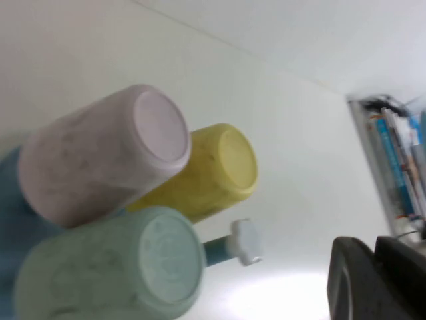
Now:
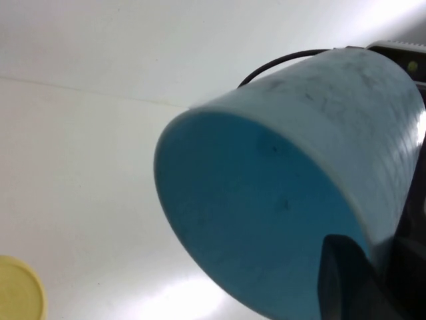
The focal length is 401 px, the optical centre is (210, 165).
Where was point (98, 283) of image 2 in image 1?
[252, 222]
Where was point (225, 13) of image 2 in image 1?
out of view
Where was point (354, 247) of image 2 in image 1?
on the gripper
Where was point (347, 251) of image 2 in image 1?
on the gripper
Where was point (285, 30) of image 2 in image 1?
out of view
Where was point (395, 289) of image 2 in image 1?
on the gripper
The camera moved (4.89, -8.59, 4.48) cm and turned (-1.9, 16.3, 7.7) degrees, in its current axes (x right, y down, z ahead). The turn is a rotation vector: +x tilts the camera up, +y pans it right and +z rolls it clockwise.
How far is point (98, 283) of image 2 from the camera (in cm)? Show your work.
In image 1: (252, 222)
Lens distortion: small
With the camera's turn undone = (252, 222) rotated by (1.9, -16.3, -7.7) degrees = (144, 210)
Shift in y = 210 - 283 = -73 px
Pixels from centre = 210 - 165 = 45 px
Depth = (focal length · move down - pixels from centre · move ahead) / shift = (401 · (-8.59) - 45 · 4.48) / (-73) = (-3444.59 - 201.6) / (-73) = -3646.19 / (-73) = 49.9 cm
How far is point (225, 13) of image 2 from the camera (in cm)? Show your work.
In image 1: out of view, so can't triangulate
Depth ≈ 57.9 cm
